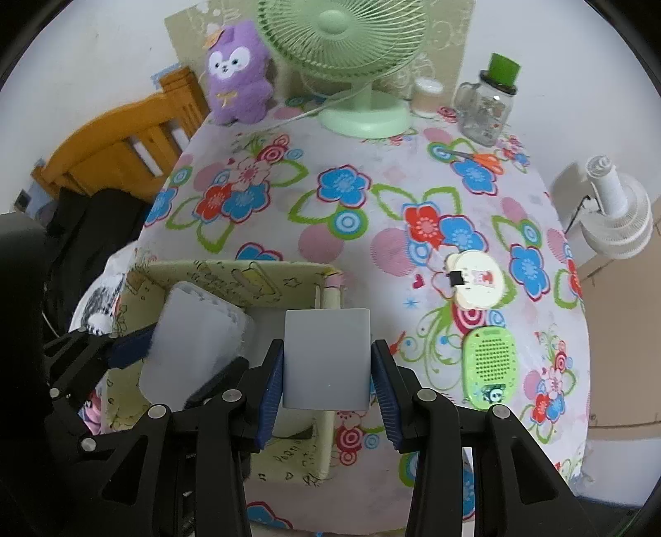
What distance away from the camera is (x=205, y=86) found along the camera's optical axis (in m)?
0.40

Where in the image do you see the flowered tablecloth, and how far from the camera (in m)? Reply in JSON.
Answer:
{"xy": [351, 193], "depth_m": 0.322}

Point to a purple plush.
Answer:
(237, 70)

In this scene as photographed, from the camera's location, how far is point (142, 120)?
41.0 centimetres

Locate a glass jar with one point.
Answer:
(487, 103)

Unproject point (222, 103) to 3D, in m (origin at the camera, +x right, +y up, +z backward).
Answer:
(-0.201, 0.340, -0.361)

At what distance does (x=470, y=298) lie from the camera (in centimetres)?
25.0

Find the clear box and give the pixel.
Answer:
[193, 334]

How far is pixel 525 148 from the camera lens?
0.37 metres

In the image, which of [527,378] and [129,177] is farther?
[129,177]

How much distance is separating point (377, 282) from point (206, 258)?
0.21 m

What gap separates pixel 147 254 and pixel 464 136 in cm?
58.0

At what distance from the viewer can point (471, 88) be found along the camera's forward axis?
0.29 metres

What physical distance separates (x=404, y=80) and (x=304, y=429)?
1.988ft

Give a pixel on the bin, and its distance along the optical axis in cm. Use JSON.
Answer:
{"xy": [231, 274], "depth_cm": 19.0}

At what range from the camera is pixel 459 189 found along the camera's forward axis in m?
0.32

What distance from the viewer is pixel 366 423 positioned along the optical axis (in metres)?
0.22

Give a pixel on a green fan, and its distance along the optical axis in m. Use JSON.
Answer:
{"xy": [363, 112], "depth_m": 0.367}

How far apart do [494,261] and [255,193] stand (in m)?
0.33

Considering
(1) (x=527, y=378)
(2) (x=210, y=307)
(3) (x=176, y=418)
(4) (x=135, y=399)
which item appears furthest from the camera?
(1) (x=527, y=378)

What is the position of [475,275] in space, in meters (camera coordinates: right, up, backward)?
(0.170, 0.009, -0.259)

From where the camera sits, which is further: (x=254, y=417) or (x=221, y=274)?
(x=221, y=274)

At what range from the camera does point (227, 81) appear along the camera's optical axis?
0.32 m
